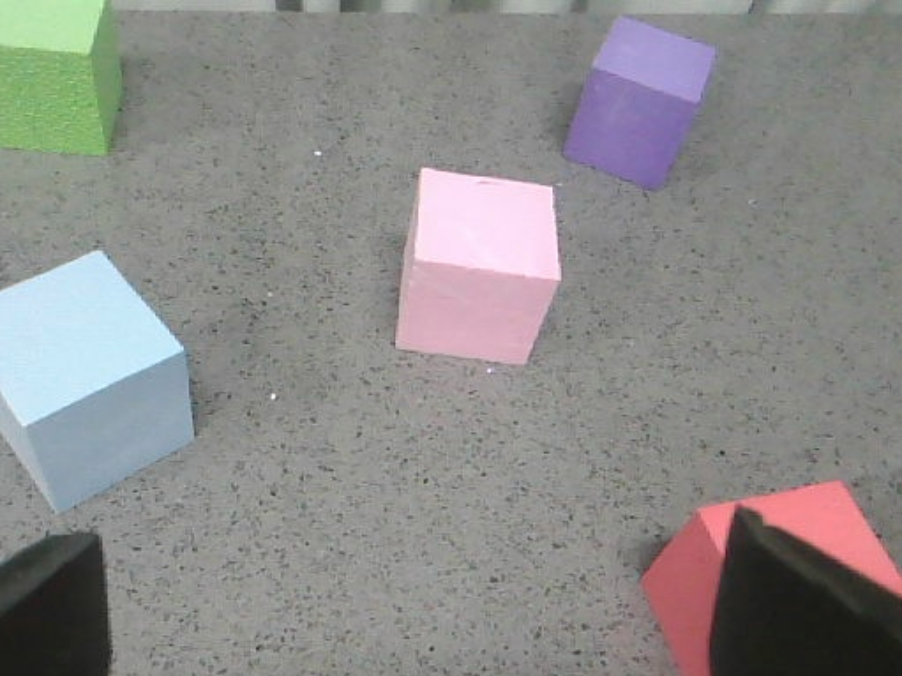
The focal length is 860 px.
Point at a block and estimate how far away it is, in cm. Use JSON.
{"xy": [78, 369], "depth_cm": 30.0}
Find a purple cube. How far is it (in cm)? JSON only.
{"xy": [646, 80], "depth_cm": 46.1}
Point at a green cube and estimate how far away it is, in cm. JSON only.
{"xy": [39, 60], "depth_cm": 40.8}
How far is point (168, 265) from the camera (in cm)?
41.6
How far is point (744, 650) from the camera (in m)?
0.09
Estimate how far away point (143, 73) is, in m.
0.50
